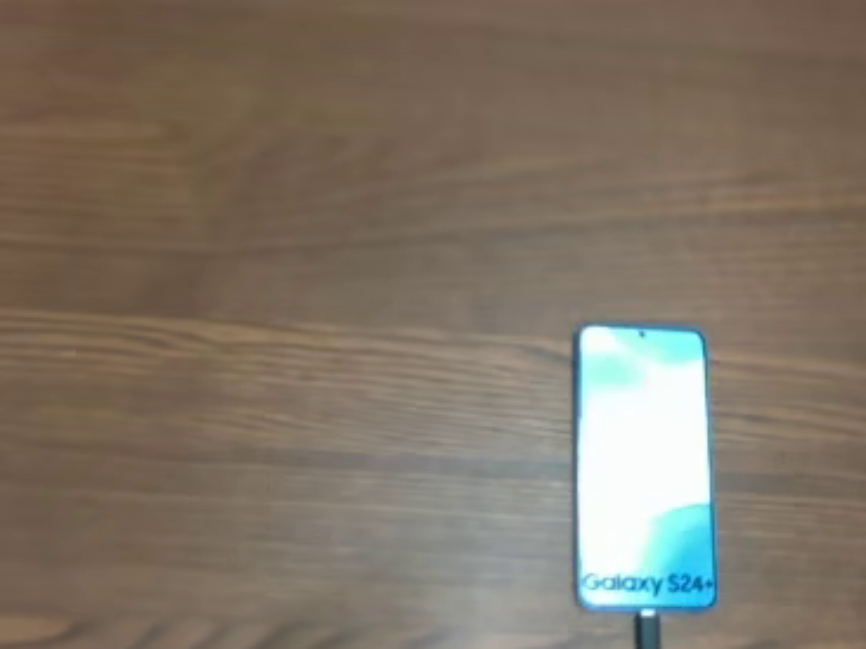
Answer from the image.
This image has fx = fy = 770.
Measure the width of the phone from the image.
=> ~3 inches
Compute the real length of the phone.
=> ~6 inches
